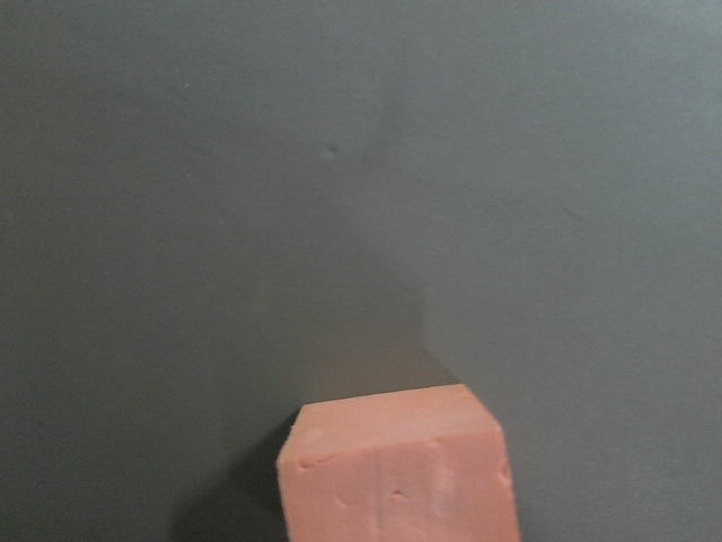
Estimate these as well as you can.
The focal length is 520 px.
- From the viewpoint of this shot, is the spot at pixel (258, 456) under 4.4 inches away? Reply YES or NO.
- NO
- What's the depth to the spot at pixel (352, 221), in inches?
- The depth is 7.8 inches.
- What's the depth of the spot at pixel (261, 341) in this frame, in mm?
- Roughly 199 millimetres.
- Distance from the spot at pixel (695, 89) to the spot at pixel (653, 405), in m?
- Around 0.121 metres.
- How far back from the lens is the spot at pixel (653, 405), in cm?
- The depth is 20.0 centimetres.
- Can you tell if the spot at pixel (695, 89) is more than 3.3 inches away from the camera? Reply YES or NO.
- YES
